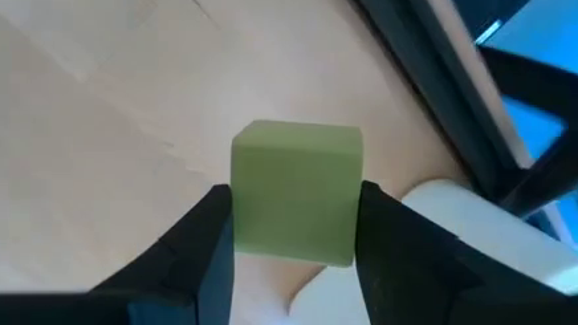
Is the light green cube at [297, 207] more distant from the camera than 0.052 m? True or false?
true
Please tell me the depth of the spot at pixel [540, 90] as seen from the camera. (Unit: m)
0.243 m
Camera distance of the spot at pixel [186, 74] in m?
0.164 m
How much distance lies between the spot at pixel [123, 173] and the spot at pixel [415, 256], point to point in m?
0.134 m
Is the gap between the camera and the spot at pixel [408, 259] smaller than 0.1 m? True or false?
true
